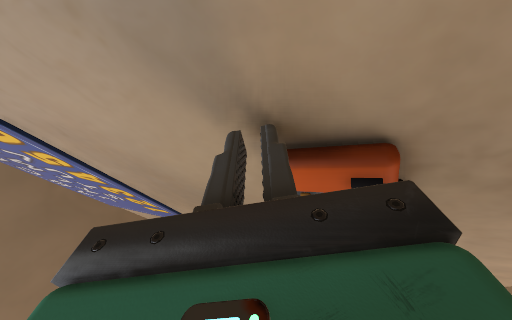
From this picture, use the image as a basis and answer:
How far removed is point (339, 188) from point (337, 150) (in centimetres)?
4.1

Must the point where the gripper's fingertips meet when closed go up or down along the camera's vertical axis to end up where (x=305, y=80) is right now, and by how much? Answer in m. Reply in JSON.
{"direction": "up", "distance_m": 0.028}

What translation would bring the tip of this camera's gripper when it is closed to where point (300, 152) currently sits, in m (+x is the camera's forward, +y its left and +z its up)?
(0.008, -0.037, -0.009)

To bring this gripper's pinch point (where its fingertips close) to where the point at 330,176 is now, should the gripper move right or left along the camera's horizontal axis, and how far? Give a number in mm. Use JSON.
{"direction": "right", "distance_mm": 59}

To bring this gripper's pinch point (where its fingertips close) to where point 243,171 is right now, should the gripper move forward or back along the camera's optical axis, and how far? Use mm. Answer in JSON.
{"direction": "back", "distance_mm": 25}

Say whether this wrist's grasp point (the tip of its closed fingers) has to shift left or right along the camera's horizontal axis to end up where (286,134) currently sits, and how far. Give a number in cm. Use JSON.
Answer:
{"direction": "right", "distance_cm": 2.6}

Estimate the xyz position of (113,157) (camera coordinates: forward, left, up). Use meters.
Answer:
(0.316, 0.221, 0.004)

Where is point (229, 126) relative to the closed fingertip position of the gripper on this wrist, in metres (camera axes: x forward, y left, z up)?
(0.015, 0.020, 0.012)

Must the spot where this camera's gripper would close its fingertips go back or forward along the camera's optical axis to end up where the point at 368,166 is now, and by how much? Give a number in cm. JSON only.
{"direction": "back", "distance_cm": 1.8}

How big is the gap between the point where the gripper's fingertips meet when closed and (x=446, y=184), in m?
0.16

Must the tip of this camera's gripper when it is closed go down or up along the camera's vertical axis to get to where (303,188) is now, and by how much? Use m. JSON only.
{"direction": "down", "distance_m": 0.042}

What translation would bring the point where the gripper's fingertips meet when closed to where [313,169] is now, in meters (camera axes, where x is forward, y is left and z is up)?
(0.002, -0.045, -0.023)

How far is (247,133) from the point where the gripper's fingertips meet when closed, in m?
0.02

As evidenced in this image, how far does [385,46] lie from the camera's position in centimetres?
8.7

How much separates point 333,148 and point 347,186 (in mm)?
37

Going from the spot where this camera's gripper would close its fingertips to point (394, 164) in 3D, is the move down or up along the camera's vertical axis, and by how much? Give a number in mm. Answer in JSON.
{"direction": "down", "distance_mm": 18}

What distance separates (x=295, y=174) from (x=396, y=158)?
0.07 m

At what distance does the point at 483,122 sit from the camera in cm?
10.7

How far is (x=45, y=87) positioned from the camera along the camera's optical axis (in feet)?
0.61

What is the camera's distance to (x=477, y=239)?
240 millimetres
